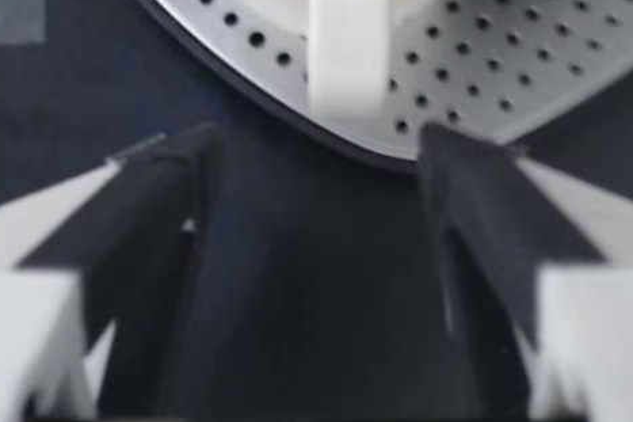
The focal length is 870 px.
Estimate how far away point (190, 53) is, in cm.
26.7
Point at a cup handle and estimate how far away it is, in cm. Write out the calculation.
Pixel: (350, 6)
Opposite edges: (308, 45), (389, 45)
Size in pixels = 389 − 308 = 81 px
Physical size ≈ 1.5 cm
Distance = focal length × physical size ÷ size in pixels = 870 × 1.5 ÷ 81 = 16.1 cm
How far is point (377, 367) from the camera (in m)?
0.25
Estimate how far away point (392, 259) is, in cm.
25.9
